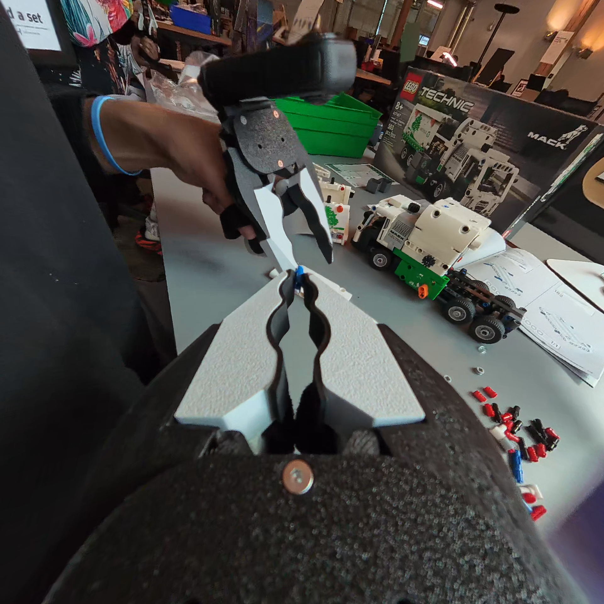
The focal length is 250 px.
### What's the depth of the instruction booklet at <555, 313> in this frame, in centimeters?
34.6 centimeters

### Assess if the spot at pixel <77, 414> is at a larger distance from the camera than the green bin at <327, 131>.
No

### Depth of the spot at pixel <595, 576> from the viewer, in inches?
6.3 inches

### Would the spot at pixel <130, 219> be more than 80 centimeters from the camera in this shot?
Yes

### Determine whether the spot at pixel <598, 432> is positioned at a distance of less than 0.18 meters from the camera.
No

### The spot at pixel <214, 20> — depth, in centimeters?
208.6 centimeters

